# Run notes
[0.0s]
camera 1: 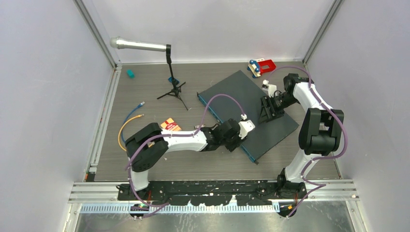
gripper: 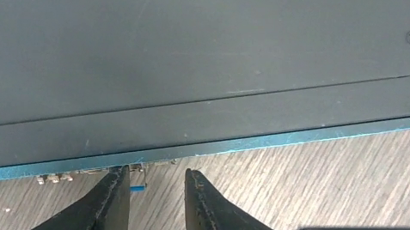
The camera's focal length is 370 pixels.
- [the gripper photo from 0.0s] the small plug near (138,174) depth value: 18.3 cm
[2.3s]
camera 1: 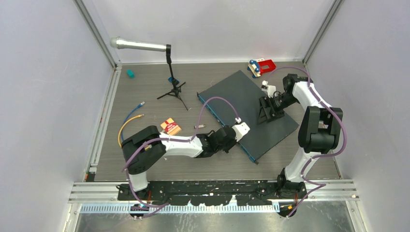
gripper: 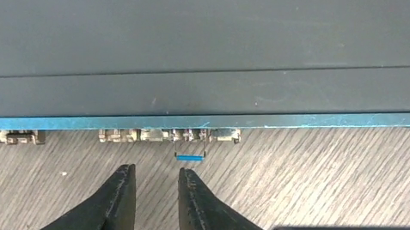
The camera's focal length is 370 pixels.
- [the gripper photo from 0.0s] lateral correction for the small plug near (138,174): Left: 0.9 cm
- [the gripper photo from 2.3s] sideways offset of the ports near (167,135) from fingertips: Right: 0.5 cm
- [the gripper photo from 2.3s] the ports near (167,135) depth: 14.6 cm
